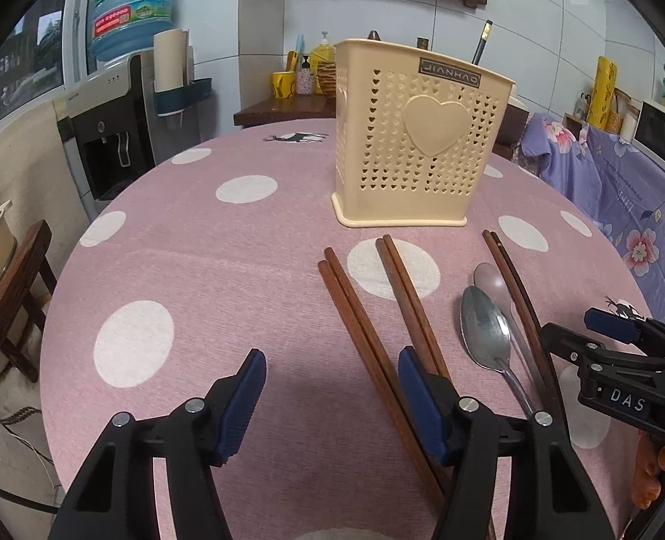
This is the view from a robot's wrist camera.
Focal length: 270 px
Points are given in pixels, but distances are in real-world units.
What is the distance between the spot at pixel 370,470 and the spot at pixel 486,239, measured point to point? ~8.7 in
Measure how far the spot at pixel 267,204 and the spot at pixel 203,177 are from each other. ~5.0 in
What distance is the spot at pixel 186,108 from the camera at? ~20.5 in
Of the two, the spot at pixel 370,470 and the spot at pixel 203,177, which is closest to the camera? The spot at pixel 370,470
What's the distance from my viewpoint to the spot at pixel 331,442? ~4.3 in
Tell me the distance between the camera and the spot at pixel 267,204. ~10.1 in
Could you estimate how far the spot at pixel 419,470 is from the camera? ~3.8 in
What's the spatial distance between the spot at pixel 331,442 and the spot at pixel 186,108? ~29.0 in
